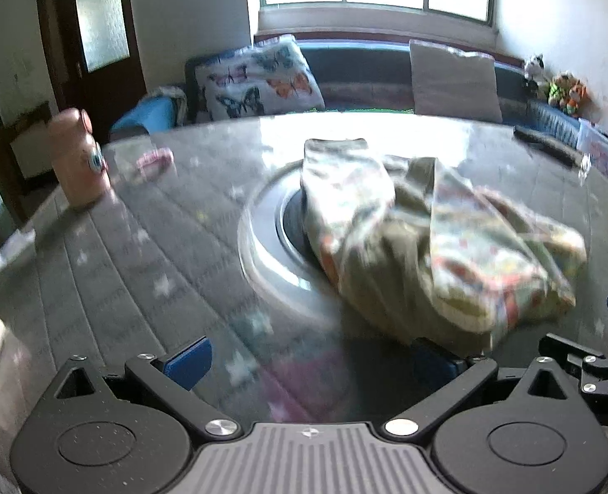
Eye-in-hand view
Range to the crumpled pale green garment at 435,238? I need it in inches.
11.0 inches
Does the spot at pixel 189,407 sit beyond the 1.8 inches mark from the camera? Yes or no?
yes
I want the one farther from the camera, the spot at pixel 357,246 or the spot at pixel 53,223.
the spot at pixel 53,223
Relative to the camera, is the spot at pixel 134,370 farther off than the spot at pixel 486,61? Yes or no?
no
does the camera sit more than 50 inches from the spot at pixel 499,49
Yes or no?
yes
